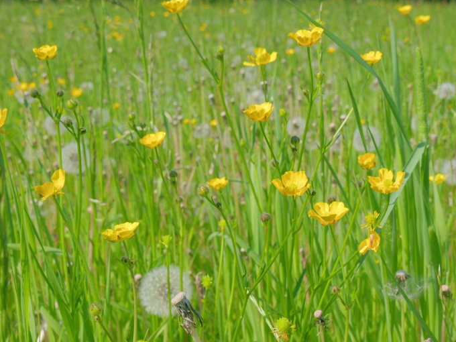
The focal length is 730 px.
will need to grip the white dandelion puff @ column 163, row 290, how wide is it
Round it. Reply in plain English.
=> Just about 4 cm.
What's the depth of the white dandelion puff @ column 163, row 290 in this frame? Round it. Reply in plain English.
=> 55 cm or so.
